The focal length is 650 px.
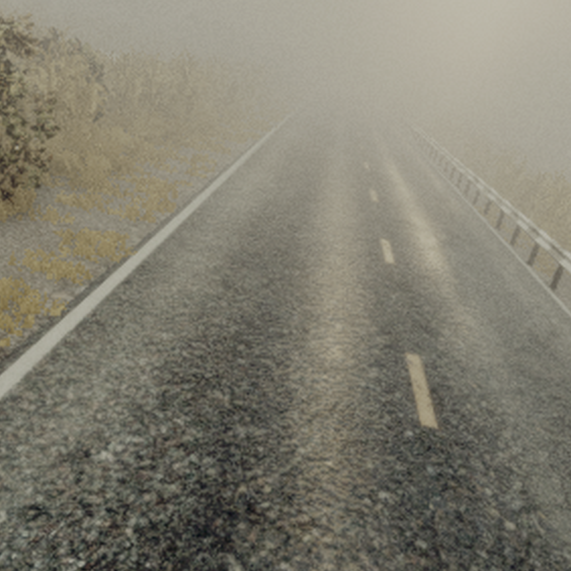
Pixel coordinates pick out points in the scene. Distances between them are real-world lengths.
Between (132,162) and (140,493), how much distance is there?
10983mm

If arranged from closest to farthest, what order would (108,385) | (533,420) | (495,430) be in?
(108,385) < (495,430) < (533,420)

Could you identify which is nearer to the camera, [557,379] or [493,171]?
[557,379]

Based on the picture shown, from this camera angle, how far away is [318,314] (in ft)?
27.1

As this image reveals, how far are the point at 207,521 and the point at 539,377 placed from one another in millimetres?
5475

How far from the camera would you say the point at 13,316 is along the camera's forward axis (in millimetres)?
6884

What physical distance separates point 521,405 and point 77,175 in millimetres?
9061

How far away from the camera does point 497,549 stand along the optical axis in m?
4.35

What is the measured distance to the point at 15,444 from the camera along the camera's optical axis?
460 cm

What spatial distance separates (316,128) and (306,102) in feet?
59.3

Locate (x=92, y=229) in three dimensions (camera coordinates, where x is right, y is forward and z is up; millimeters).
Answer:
(-2789, 10233, 713)

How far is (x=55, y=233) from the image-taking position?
966 centimetres

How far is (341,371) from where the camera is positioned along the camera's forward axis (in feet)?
22.2

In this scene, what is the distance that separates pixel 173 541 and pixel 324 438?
73.1 inches

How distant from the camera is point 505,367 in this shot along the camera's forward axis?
316 inches

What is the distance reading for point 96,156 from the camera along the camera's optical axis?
1291 centimetres

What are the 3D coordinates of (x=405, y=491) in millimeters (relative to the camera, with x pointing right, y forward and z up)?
(955, 4846, -1624)

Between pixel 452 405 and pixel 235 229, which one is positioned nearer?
pixel 452 405

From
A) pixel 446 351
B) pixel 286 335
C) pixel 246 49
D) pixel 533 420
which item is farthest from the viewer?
pixel 246 49

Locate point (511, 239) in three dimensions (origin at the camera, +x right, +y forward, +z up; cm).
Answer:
(622, 1771, 117)

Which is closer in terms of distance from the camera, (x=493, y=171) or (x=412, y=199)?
(x=412, y=199)

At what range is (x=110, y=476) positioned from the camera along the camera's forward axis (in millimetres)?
4394
